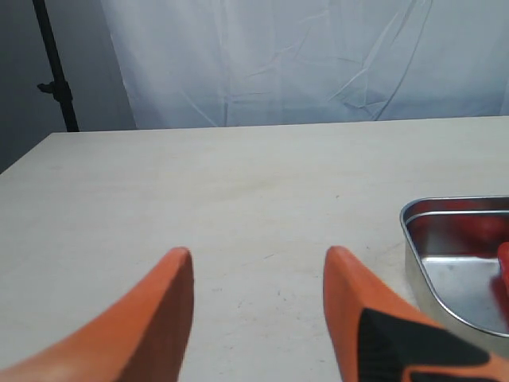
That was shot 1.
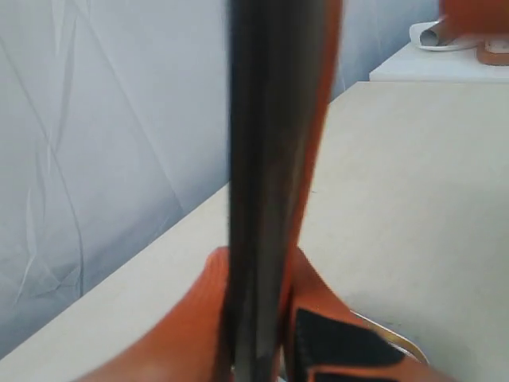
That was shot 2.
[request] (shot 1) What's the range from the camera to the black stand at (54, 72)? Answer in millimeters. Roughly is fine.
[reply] 722 mm
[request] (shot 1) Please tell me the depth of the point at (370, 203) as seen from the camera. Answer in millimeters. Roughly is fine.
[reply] 472 mm
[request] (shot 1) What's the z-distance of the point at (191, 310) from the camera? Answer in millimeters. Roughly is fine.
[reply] 115 mm
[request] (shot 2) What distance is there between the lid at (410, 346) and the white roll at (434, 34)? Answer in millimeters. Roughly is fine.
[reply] 943 mm
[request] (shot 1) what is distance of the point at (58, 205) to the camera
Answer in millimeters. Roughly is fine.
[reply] 504 mm
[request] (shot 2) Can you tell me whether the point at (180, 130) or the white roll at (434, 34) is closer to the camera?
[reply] the point at (180, 130)
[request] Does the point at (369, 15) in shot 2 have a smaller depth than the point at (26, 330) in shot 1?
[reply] no
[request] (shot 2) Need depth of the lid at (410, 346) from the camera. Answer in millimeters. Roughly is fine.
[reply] 352 mm
